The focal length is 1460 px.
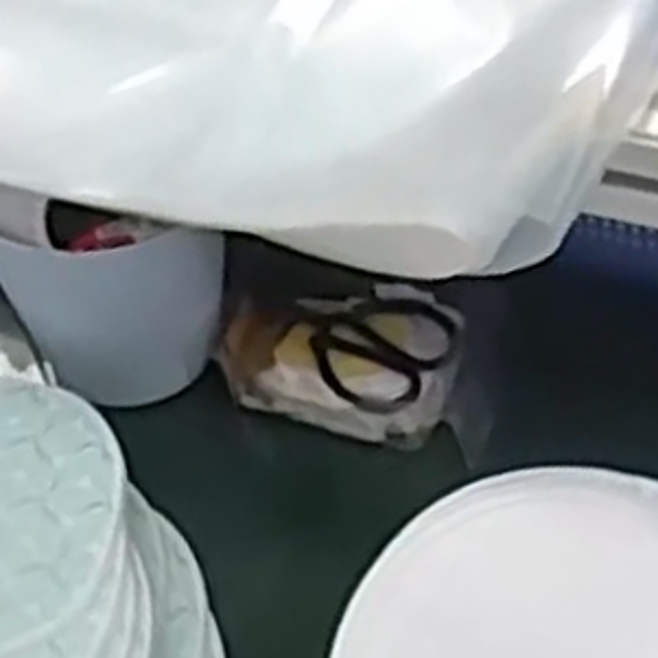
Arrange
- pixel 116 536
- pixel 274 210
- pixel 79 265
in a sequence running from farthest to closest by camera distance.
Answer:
pixel 79 265 > pixel 116 536 > pixel 274 210

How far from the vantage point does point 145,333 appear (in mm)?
789

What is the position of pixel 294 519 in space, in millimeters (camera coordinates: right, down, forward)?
(-21, 116, 908)

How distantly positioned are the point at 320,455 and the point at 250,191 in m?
0.35

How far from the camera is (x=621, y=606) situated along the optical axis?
575mm

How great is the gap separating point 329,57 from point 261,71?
0.083ft

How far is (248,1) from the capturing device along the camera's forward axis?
539 millimetres

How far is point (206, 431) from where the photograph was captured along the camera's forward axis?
0.89m

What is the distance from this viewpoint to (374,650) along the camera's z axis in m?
0.56

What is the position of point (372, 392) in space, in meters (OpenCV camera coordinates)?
(0.023, 0.033, 0.774)

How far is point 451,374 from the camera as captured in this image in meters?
0.77

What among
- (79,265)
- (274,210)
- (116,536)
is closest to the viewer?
(274,210)

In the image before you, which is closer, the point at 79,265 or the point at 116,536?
the point at 116,536

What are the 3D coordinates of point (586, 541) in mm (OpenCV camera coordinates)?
(102, 84, 585)

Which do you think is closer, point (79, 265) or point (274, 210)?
point (274, 210)

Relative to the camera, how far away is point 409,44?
50.4 cm

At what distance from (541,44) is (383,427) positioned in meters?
0.33

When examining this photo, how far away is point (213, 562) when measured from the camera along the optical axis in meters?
0.90

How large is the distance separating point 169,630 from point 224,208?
0.29 m

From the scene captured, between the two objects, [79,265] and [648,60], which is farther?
[79,265]

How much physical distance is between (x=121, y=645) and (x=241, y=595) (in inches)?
9.75

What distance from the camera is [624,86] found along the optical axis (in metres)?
0.48

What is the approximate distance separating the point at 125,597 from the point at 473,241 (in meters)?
0.30
